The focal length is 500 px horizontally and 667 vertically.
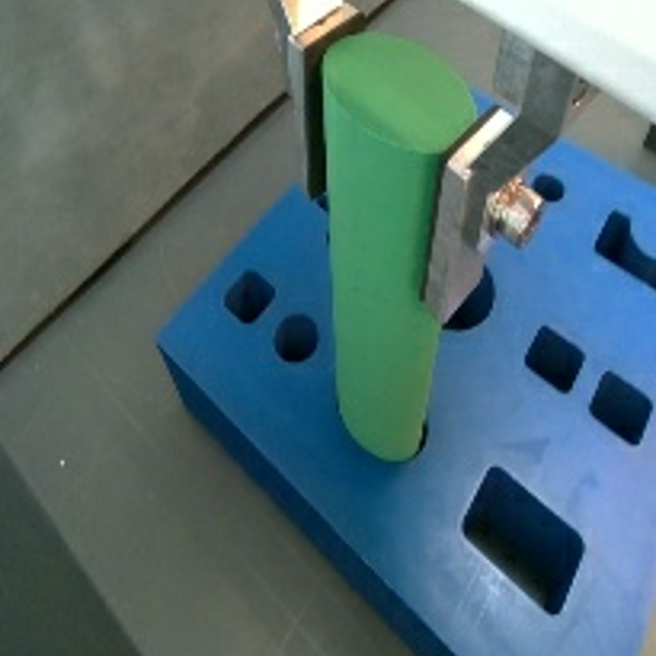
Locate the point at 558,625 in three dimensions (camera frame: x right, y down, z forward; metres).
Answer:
(0.086, 0.084, 0.183)

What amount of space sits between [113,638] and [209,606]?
0.04m

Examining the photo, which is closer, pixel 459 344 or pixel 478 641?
pixel 478 641

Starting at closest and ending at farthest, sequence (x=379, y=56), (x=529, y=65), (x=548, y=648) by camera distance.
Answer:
(x=529, y=65) → (x=379, y=56) → (x=548, y=648)

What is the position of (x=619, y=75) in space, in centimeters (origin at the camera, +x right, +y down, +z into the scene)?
(4.1, -2.7, 6.9)

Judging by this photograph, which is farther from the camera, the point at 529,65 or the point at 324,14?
the point at 324,14

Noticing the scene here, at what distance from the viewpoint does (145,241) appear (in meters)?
0.36

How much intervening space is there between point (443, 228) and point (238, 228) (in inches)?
9.92

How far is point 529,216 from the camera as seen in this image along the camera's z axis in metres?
0.11

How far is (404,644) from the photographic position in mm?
228

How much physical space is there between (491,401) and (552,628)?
0.07m

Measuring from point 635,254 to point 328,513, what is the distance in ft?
0.65

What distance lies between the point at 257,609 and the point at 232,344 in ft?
0.32

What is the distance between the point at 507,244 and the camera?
0.27 metres

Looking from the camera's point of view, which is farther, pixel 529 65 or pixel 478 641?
pixel 478 641

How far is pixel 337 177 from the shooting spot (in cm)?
13.6

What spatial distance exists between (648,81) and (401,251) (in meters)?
0.08

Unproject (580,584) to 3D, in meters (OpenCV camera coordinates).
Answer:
(0.098, 0.074, 0.188)

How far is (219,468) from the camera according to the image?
27.6 cm

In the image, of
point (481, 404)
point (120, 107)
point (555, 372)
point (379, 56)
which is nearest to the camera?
point (379, 56)

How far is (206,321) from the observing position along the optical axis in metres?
0.26

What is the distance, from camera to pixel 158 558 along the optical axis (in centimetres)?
25.6

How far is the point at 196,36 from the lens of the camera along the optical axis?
37.4 cm
